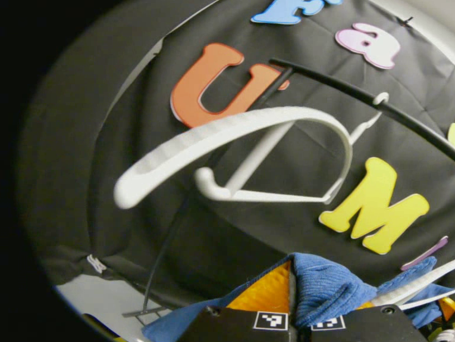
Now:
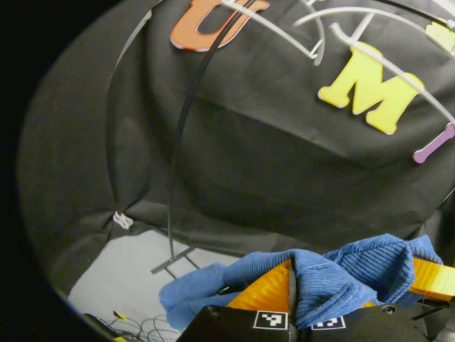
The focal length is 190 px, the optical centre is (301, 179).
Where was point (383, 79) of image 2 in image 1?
[390, 203]
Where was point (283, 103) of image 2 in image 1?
[280, 221]
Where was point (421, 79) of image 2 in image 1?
[427, 199]
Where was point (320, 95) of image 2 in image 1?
[321, 219]
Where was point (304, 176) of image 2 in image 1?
hidden
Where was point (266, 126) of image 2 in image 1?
[257, 239]
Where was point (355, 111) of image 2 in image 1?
[354, 236]
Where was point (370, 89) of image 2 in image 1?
[375, 214]
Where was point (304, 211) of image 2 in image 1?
hidden
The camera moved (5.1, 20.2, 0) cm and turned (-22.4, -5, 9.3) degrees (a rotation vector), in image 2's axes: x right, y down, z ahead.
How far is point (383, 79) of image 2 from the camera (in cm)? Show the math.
Match in image 1: (390, 203)
Lens distortion: too large to triangulate
Estimated depth ≈ 51.2 cm
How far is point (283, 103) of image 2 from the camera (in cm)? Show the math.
Match in image 1: (280, 221)
Lens distortion: too large to triangulate
Estimated depth ≈ 56.5 cm
